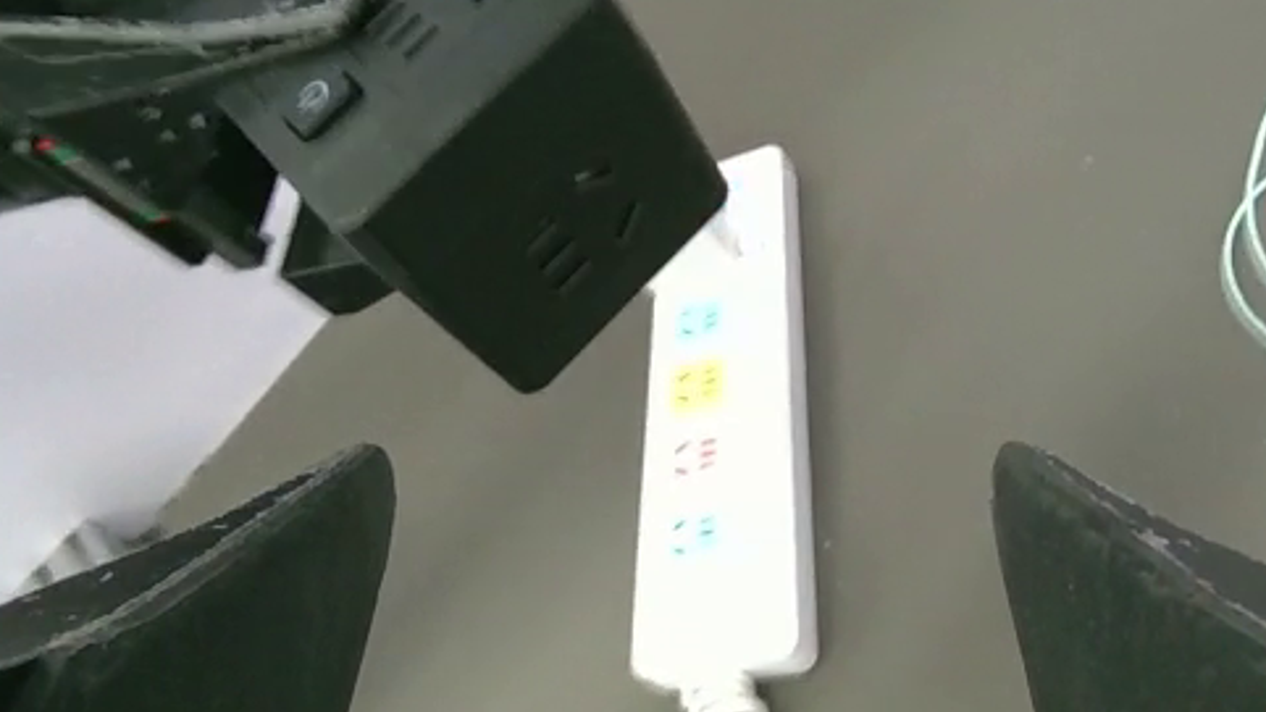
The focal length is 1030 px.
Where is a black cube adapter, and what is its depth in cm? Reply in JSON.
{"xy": [497, 145], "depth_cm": 16.4}
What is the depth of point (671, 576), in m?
0.47
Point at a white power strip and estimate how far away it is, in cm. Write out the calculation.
Location: (726, 547)
Endpoints: (639, 547), (812, 547)
Apparent size = 812 − 639 = 173 px
Actual size ≈ 8.2 cm
Depth = focal length × actual size / apparent size = 1030 × 8.2 / 173 = 48.8 cm
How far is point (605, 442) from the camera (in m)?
0.57
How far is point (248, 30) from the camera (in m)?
0.18
